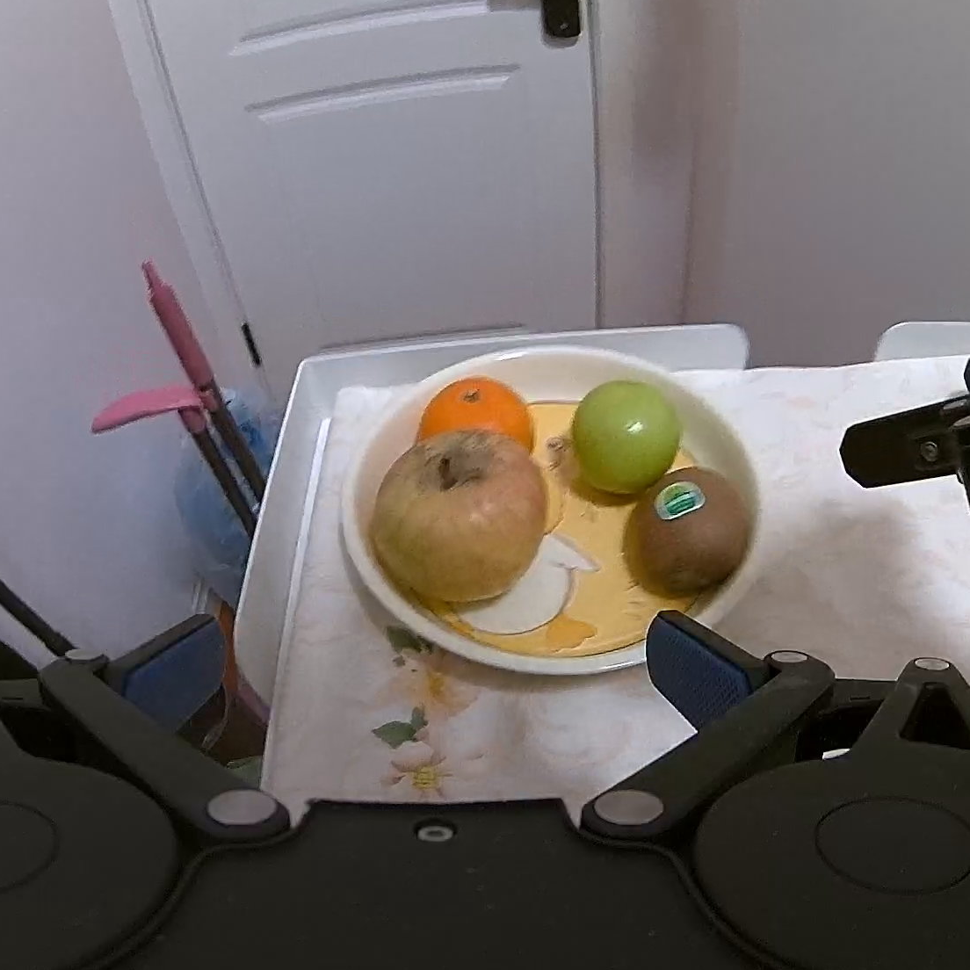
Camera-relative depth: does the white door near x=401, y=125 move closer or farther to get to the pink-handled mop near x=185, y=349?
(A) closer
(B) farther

(A) closer

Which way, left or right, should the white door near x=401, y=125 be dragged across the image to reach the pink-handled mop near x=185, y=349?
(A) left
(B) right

(A) left

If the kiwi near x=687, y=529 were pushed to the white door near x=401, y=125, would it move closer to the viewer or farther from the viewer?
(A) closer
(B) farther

(B) farther

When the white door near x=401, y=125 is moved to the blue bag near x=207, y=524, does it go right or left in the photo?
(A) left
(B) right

(A) left

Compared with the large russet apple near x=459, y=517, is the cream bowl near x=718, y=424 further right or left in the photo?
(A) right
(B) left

(A) right

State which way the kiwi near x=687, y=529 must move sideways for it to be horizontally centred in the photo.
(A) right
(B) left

(B) left

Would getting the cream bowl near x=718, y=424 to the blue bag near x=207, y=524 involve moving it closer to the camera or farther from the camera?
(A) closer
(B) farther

(B) farther

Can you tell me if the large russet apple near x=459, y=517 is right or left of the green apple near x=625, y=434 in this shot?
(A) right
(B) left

(B) left

